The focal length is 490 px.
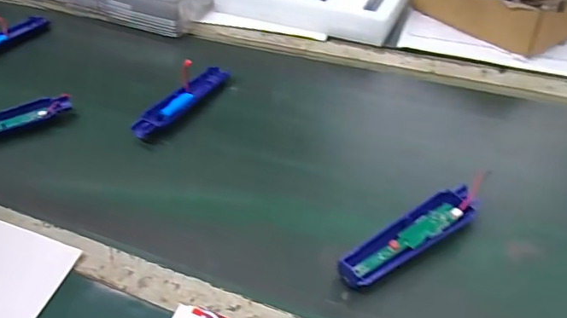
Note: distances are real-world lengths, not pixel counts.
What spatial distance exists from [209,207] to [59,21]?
0.446m

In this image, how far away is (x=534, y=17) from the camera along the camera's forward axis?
687 millimetres

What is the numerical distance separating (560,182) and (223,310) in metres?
0.512

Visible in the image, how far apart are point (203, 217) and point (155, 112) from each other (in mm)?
157

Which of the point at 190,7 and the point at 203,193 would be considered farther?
the point at 190,7

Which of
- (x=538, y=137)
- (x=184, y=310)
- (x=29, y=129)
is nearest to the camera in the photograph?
(x=184, y=310)

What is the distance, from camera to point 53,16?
82.0cm

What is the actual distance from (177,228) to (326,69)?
310 mm

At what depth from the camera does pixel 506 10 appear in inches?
27.82

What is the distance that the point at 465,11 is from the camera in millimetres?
746

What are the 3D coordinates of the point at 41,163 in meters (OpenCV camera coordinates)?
(-0.329, 0.006, 0.637)

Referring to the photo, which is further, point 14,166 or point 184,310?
point 14,166

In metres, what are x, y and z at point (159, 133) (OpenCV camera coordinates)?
(-0.156, -0.032, 0.603)

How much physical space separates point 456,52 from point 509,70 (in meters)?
0.072

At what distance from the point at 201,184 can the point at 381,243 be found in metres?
0.266

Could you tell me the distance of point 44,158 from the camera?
0.637m

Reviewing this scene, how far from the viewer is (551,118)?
2.299 ft

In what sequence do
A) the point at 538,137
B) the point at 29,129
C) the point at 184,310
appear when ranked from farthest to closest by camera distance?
1. the point at 538,137
2. the point at 29,129
3. the point at 184,310

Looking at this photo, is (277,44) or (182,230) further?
(277,44)

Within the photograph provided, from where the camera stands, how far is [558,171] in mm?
713

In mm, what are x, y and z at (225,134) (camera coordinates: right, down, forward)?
(-79, -33, 654)

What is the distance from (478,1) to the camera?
72.8 centimetres

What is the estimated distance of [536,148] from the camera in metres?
0.709
